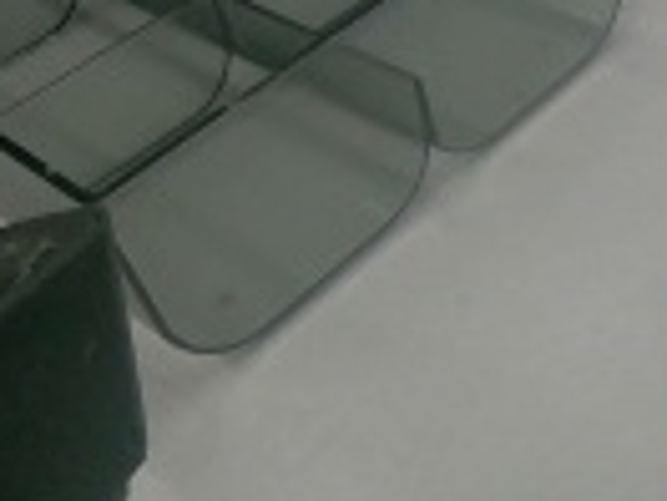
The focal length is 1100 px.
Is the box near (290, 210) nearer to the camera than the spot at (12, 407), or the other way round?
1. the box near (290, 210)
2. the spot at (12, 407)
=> 2. the spot at (12, 407)
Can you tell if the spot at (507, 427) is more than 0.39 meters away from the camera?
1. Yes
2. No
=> 2. No
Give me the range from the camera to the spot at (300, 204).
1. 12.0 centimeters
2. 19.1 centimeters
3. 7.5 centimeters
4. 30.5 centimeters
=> 2. 19.1 centimeters
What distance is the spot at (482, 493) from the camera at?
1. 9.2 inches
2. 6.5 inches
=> 2. 6.5 inches
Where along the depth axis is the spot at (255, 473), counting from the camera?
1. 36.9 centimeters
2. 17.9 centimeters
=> 2. 17.9 centimeters
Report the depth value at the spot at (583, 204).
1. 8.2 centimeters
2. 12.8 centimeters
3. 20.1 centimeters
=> 3. 20.1 centimeters
